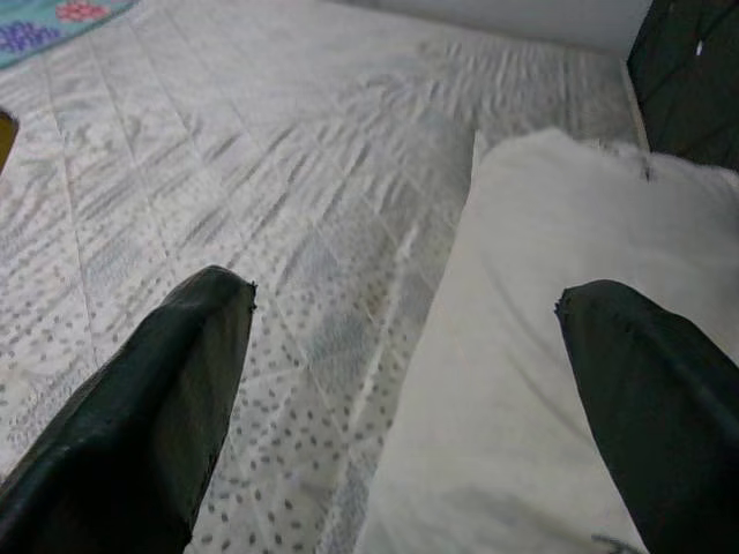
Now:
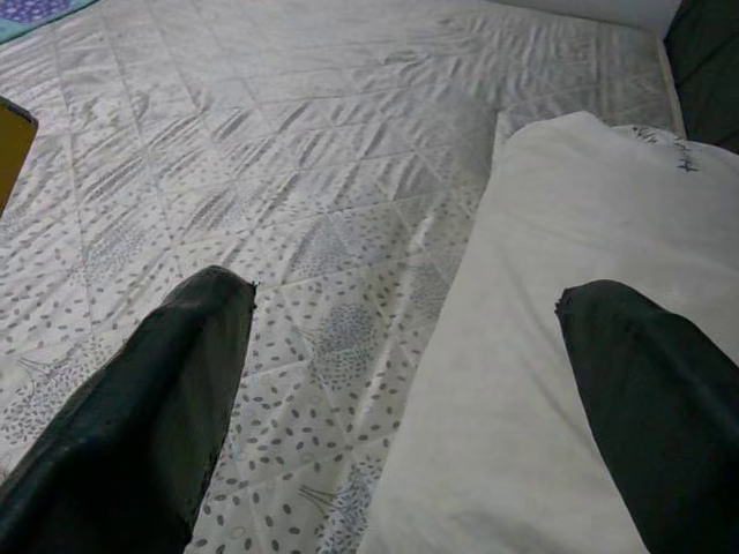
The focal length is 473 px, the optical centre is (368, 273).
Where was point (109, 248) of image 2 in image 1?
[107, 265]
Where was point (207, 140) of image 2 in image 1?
[198, 161]
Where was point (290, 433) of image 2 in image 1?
[288, 434]
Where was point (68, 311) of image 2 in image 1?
[69, 325]
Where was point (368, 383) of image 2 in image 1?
[362, 385]
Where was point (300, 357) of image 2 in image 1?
[296, 362]
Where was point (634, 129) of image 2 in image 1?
[599, 143]
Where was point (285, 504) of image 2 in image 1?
[286, 501]
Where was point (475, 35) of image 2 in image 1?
[451, 59]
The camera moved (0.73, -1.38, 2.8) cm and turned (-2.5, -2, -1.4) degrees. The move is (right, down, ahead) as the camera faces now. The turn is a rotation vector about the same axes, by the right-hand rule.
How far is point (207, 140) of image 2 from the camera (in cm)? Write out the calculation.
Match in image 1: (198, 161)
Lens distortion: small
Without the rotation = (198, 161) rotated by (2.5, 2, 1.4) degrees = (218, 136)
Disparity in x = 218 - 207 = 11 px
Pixels from centre = 218 - 368 = -150 px
Depth = (focal length · move right - pixels from centre · move ahead) / disparity = (473 · 0.73 - (-150) · 2.8) / 11 = (345.29 - (-420)) / 11 = 765.29 / 11 = 69.6 cm
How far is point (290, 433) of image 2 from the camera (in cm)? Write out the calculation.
Match in image 1: (288, 434)
Lens distortion: small
Without the rotation = (288, 434) rotated by (2.5, 2, 1.4) degrees = (302, 409)
Disparity in y = 409 - 433 = -24 px
Pixels from centre = 409 - 273 = 136 px
Depth = (focal length · move down - pixels from centre · move ahead) / disparity = (473 · (-1.38) - 136 · 2.8) / (-24) = (-652.74 - 380.8) / (-24) = -1033.54 / (-24) = 43.1 cm
